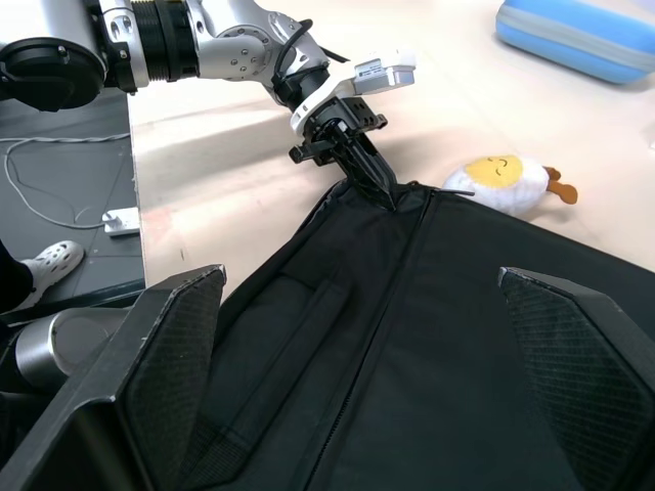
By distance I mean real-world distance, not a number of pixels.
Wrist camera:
Pixel (386, 461) lies at a distance from pixel (567, 232) of about 283mm.
From the viewpoint of this photo, pixel (142, 34) is 290mm away.
From the lens, pixel (164, 413) is about 68mm away.
In terms of distance to the camera, between pixel (337, 351) and pixel (567, 232) the larger belongs to pixel (567, 232).
Relative to the camera, pixel (386, 461) sits at a depth of 230mm.
Pixel (112, 76) appears at a camera distance of 298mm.
